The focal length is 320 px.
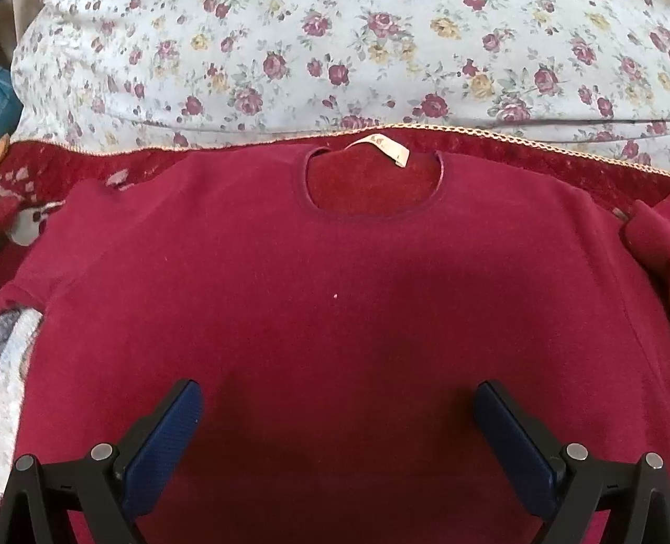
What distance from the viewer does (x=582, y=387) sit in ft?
0.340

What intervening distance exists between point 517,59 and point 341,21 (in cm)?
16.5

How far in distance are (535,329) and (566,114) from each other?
0.234 metres

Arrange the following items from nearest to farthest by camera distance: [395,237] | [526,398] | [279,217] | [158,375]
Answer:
1. [526,398]
2. [158,375]
3. [395,237]
4. [279,217]

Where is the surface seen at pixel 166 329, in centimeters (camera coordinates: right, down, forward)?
(-8.7, 2.9, 14.9)

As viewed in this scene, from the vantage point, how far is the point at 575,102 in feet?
0.684

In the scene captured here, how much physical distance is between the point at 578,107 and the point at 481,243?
21.2 cm

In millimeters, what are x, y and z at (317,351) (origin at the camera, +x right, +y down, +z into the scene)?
(-7, 34, 136)

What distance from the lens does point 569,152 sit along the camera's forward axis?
23.6 cm

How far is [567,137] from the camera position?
23.1 cm

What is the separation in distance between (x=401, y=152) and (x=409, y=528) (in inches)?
8.98

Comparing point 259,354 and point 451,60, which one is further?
point 451,60

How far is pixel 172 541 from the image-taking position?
83 millimetres

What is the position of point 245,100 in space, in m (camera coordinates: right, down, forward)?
(-0.094, -0.183, 0.299)

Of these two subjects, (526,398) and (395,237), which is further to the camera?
(395,237)

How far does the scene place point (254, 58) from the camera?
0.273m

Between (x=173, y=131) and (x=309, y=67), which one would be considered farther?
(x=173, y=131)

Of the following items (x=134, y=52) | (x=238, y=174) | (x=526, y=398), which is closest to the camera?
(x=526, y=398)

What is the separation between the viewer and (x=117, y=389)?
0.127 m

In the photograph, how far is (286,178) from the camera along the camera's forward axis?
0.213 metres

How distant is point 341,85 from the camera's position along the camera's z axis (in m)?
0.270

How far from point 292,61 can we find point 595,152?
1.030 ft
